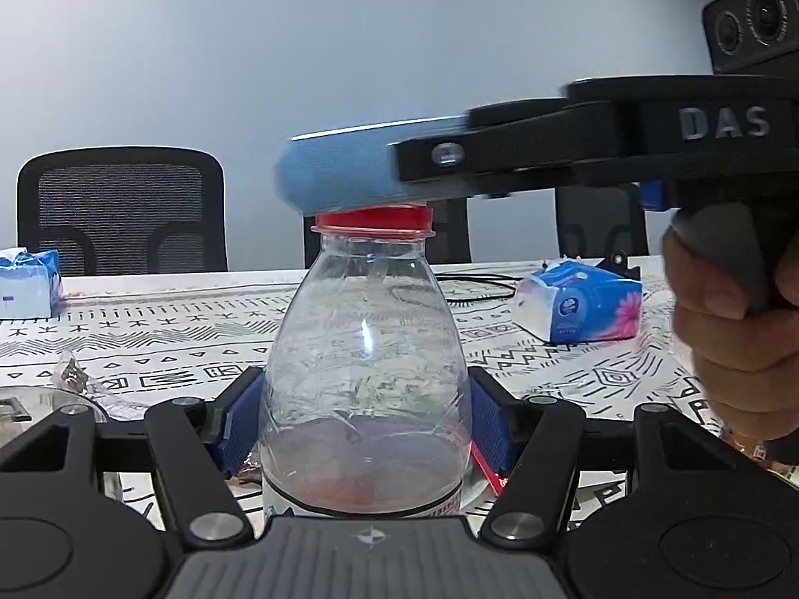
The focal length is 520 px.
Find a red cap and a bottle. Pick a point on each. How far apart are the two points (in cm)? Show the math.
Red cap: pixel (389, 222), depth ≈ 12.4 cm
Bottle: pixel (366, 405), depth ≈ 11.7 cm
Gap in the image plane ≈ 4.3 cm
Depth gap = 12.4 - 11.7 = 0.7 cm
Straight-line distance = √(gap in the image plane² + depth gap²) = √(4.3² + 0.7²) = 4.4 cm
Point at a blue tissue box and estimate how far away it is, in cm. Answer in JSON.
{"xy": [21, 287], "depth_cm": 54.3}
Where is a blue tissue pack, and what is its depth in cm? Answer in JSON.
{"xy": [569, 302], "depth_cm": 55.5}
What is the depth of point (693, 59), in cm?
267.7
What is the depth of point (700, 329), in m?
0.135
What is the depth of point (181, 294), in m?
0.743
